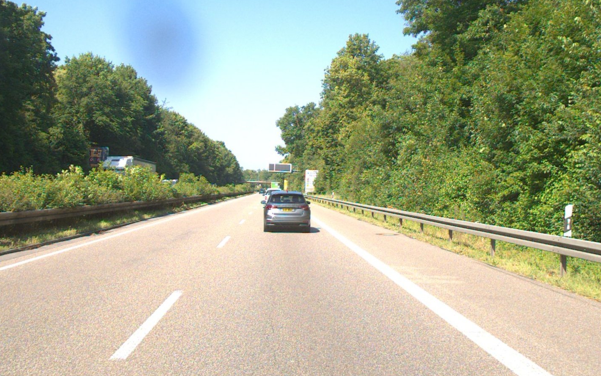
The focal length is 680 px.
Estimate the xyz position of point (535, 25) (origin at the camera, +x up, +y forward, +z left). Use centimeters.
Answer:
(538, 2386, -815)

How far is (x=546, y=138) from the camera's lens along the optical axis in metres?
18.2

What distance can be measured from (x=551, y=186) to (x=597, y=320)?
34.7ft

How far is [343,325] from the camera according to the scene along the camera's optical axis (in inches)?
302

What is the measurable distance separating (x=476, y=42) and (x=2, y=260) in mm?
36638

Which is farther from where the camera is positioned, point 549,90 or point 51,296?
point 549,90

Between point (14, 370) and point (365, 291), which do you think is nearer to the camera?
point (14, 370)

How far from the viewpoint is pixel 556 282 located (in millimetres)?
11629

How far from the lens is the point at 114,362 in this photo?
19.4 ft

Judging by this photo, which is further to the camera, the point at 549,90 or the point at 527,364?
the point at 549,90

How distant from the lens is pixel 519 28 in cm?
2418

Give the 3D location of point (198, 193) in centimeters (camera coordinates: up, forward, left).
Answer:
(-50, 6287, 942)

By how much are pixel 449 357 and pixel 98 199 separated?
21.6m

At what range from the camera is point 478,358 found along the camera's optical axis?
6301 mm

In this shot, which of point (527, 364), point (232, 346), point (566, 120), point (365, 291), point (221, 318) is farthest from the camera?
point (566, 120)

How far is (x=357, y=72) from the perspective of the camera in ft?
263

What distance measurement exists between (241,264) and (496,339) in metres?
7.61

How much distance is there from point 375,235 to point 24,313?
15970 millimetres

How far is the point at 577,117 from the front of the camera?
1802 centimetres

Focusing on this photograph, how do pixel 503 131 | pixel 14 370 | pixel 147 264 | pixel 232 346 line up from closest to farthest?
pixel 14 370 → pixel 232 346 → pixel 147 264 → pixel 503 131

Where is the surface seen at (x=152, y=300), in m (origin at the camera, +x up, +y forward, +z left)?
(-1.45, 9.24, 2.01)

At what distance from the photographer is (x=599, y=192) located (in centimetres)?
1482

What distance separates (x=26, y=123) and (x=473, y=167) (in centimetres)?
5378
